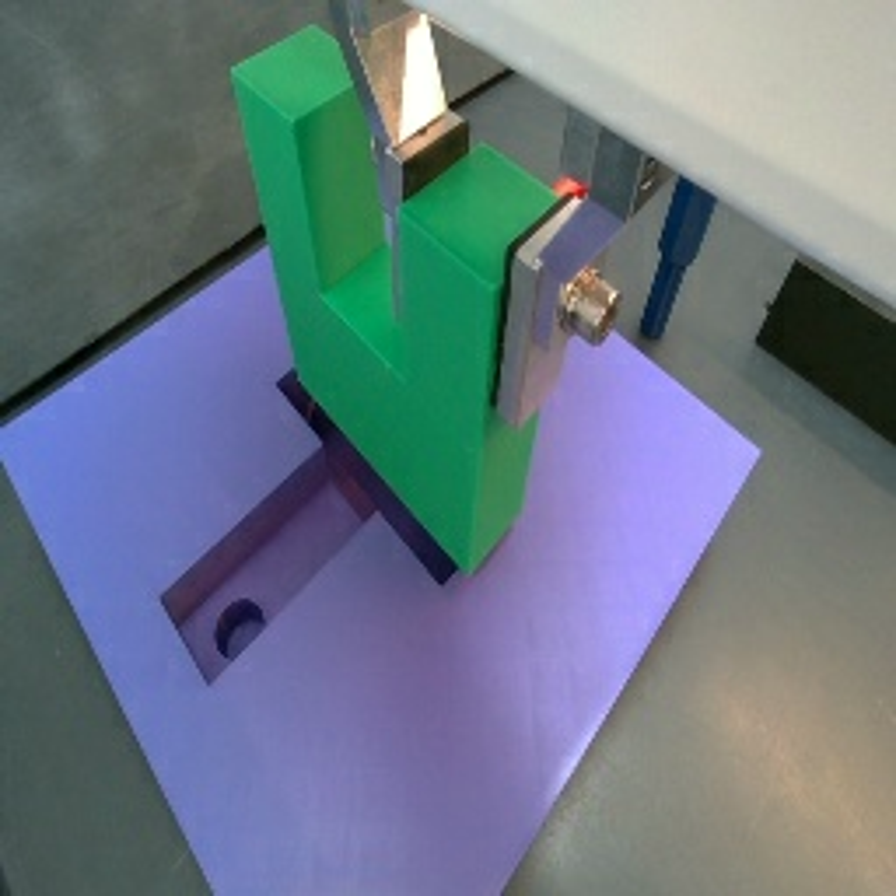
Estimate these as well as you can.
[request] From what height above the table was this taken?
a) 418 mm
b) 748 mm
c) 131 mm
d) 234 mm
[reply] d
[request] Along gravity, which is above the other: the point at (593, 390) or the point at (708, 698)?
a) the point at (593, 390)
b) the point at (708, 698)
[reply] a
